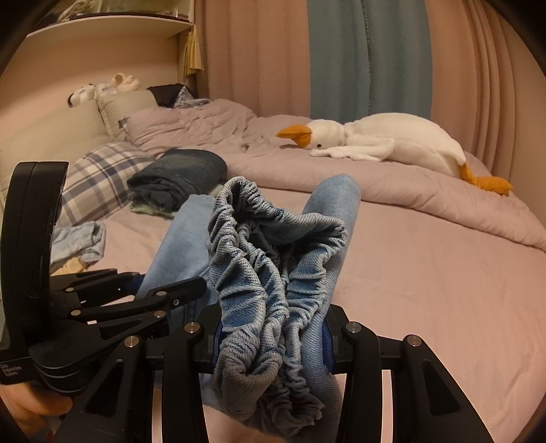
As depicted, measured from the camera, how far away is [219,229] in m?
0.092

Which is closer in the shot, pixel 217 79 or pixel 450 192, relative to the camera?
pixel 450 192

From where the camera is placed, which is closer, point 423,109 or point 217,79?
point 423,109

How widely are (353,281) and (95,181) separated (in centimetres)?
69.9

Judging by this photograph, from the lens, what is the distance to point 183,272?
0.544 feet

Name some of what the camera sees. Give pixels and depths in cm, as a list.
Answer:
- bunched elastic waistband (270, 273): 9.1 cm

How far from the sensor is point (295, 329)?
0.275 feet

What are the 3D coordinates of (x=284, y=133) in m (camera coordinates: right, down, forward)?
(0.044, -0.346, 0.671)

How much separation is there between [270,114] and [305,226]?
138.1cm

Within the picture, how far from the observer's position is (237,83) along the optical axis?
1.180 m

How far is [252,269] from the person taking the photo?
8.7 cm

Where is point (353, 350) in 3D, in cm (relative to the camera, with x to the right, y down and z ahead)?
(3.0, 4.4, 6.6)

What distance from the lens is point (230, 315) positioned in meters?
0.083

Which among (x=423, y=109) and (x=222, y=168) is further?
(x=423, y=109)

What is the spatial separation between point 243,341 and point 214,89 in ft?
5.373

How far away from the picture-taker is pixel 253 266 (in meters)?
0.091

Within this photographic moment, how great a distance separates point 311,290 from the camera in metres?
0.095

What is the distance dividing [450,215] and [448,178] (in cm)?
16.5
